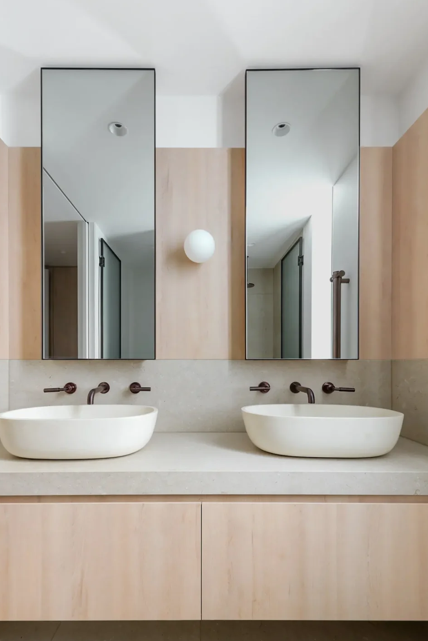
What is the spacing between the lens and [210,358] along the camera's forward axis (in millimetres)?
2149

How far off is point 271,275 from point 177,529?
117cm

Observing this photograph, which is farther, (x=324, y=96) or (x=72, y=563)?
(x=324, y=96)

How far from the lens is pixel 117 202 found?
83.5 inches

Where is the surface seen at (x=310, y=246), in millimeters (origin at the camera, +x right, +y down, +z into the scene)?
(428, -322, 2119)

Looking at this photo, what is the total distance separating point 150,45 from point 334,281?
1248 mm

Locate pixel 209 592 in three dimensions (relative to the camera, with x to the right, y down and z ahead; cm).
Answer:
(-1, 83, 138)

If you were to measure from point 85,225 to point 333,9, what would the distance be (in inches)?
50.5

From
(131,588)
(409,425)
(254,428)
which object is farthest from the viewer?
(409,425)

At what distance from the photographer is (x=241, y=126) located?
225 centimetres

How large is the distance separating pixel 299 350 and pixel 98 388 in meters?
0.92

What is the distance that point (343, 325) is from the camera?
2.10 m

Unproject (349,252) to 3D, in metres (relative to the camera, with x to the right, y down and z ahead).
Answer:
(0.60, -0.30, 2.13)

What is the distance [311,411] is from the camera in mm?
2022

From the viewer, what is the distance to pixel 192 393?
213 centimetres

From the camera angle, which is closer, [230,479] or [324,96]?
[230,479]

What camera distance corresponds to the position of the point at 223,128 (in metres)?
2.24

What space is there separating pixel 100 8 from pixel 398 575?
218cm

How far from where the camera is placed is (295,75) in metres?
2.15

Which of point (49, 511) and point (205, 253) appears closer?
point (49, 511)

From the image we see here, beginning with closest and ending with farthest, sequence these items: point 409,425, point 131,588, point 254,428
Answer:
1. point 131,588
2. point 254,428
3. point 409,425

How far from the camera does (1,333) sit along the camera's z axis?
2073mm

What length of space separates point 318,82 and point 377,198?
572 mm
